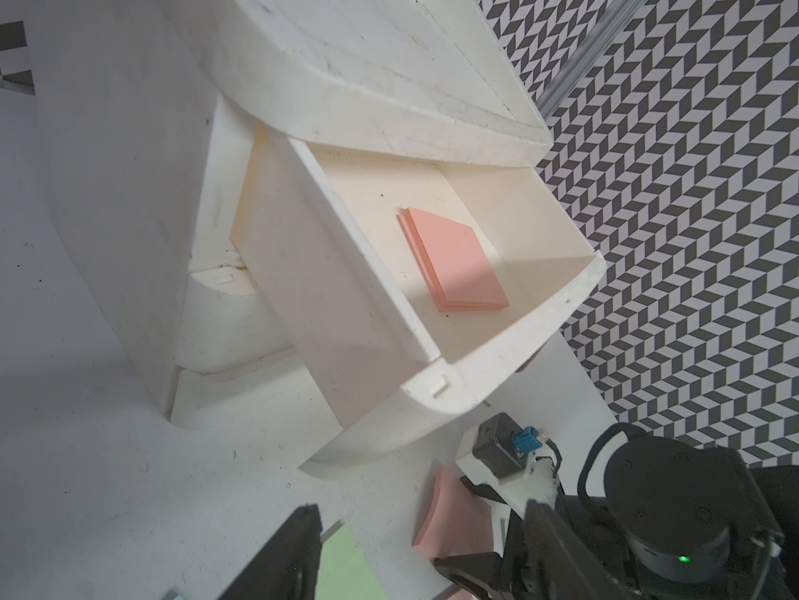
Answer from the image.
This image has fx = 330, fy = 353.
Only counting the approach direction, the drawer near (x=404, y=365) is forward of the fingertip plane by 0.027 m.
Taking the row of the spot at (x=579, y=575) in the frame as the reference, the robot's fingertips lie above it.
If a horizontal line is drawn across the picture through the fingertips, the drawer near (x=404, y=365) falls above it.
